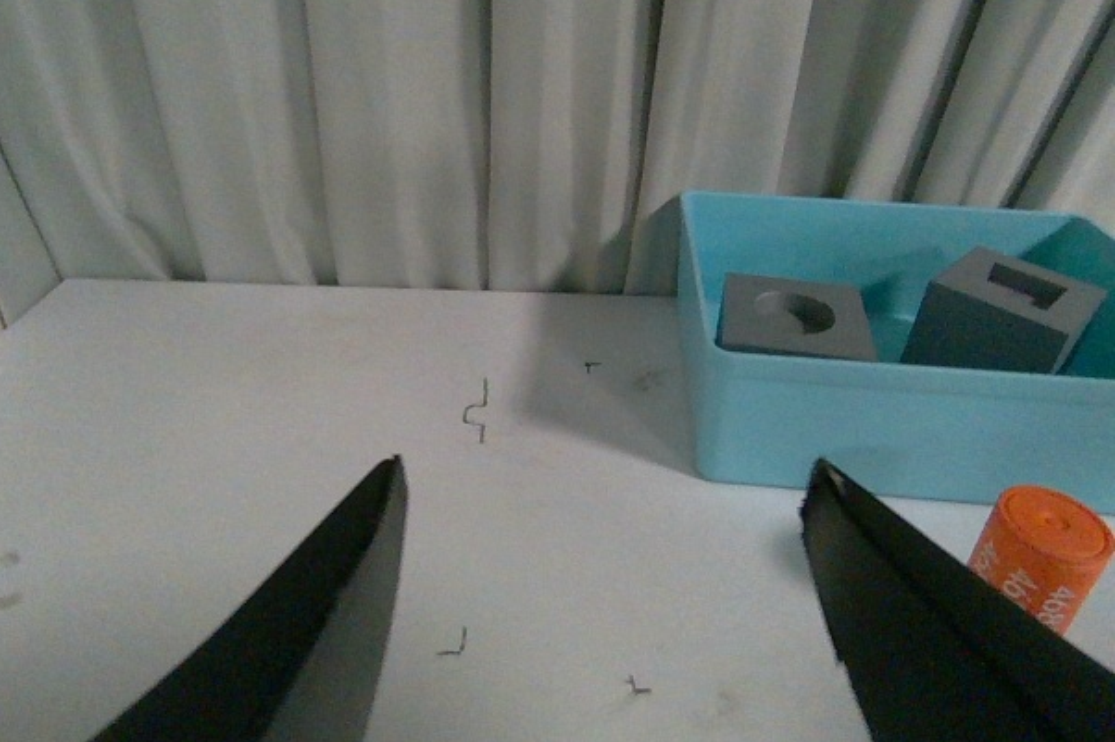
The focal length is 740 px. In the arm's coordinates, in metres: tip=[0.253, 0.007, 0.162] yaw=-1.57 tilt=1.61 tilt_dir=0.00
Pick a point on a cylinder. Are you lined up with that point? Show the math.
Cylinder: at (1041, 556)
Spot straight below the gripper: below the picture
Offset right in the picture: about 0.228 m
Offset up in the picture: about 0.154 m
Picture right, in the arm's axes = (cos(yaw), sin(yaw)) = (cos(-1.57), sin(-1.57)) = (0.001, -1.000)
Picture up, in the arm's axes = (-sin(yaw), cos(yaw)) = (1.000, 0.001)
Move = offset right * picture right + offset up * picture up = 0.228 * (0.001, -1.000) + 0.154 * (1.000, 0.001) = (0.154, -0.228) m
New position = tip + move = (0.253, 0.007) + (0.154, -0.228) = (0.407, -0.221) m
Distance to move = sqrt(0.154^2 + (-0.228)^2) = 0.275 m
Lined up (within 0.02 m)? 0.275 >= 0.02, so no
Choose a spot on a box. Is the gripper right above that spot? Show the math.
Box: at (819, 420)
Spot straight below the gripper: below the picture
Offset right in the picture: about 0.172 m
Offset up in the picture: about 0.268 m
Picture right, in the arm's axes = (cos(yaw), sin(yaw)) = (cos(-1.57), sin(-1.57)) = (0.001, -1.000)
Picture up, in the arm's axes = (-sin(yaw), cos(yaw)) = (1.000, 0.001)
Move = offset right * picture right + offset up * picture up = 0.172 * (0.001, -1.000) + 0.268 * (1.000, 0.001) = (0.268, -0.172) m
New position = tip + move = (0.253, 0.007) + (0.268, -0.172) = (0.521, -0.165) m
Distance to move = sqrt(0.268^2 + (-0.172)^2) = 0.318 m
Lined up (within 0.02 m)? 0.318 >= 0.02, so no
